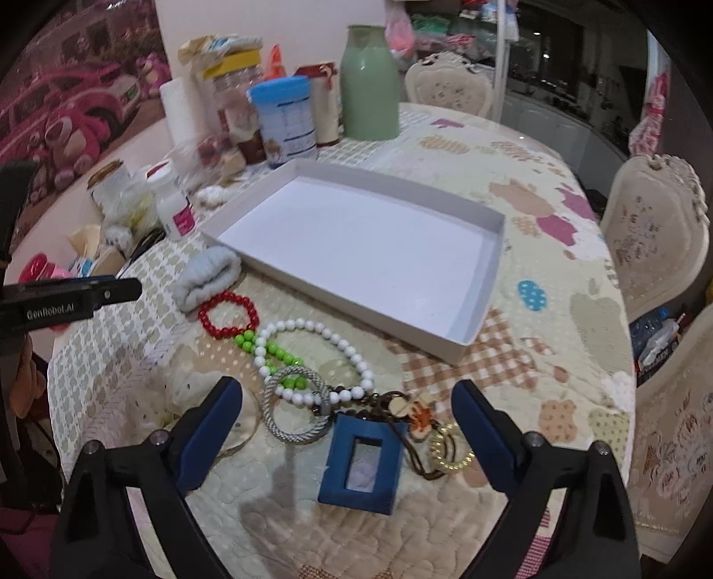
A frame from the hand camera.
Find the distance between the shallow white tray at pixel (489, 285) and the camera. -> about 23.4 cm
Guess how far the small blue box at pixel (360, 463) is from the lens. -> about 17.2 cm
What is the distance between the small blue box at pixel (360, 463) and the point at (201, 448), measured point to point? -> about 13.4 cm
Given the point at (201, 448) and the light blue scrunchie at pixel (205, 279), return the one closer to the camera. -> the point at (201, 448)
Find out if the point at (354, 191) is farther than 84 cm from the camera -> no
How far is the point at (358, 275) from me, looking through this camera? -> about 27.4 cm
